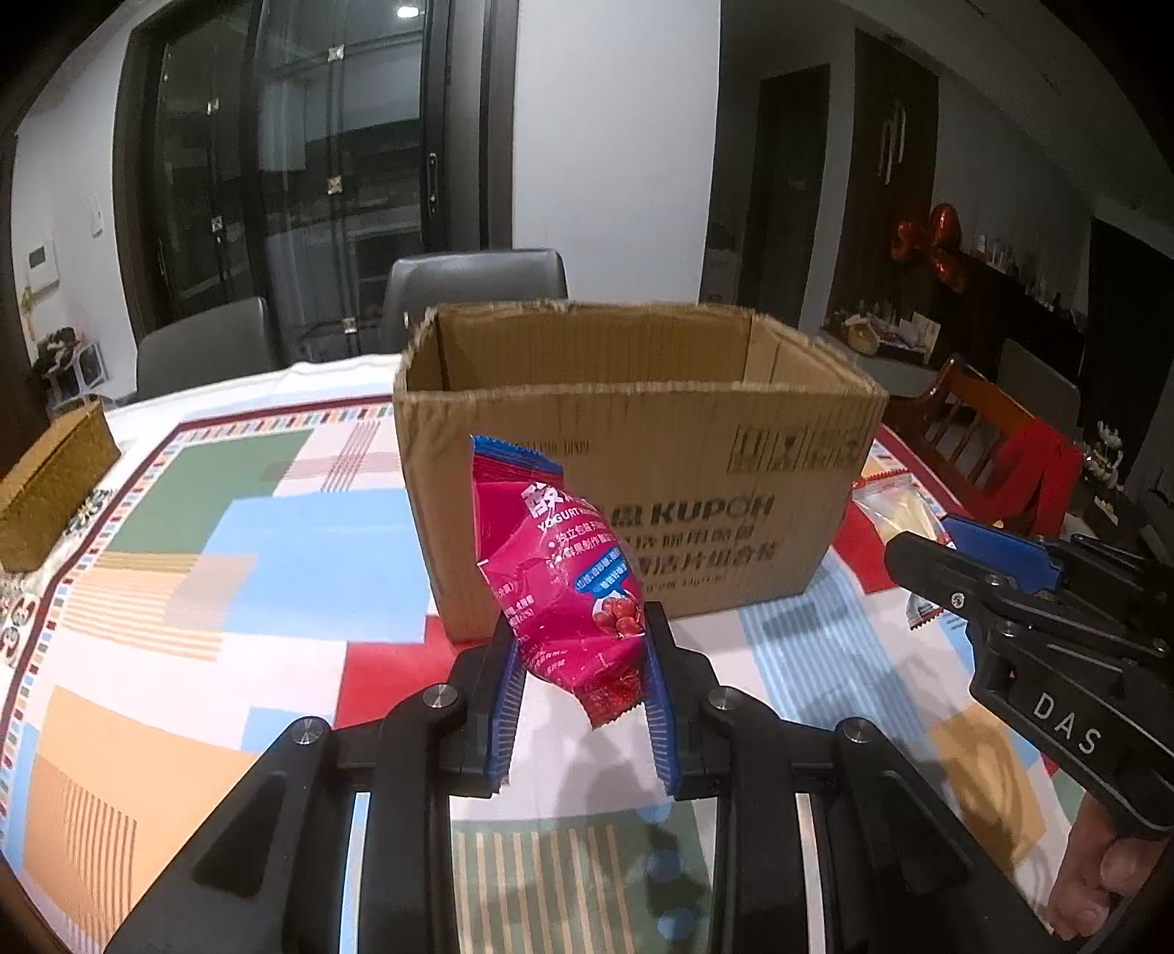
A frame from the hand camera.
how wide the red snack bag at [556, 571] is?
31 millimetres
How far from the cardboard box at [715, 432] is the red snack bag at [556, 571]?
113 millimetres
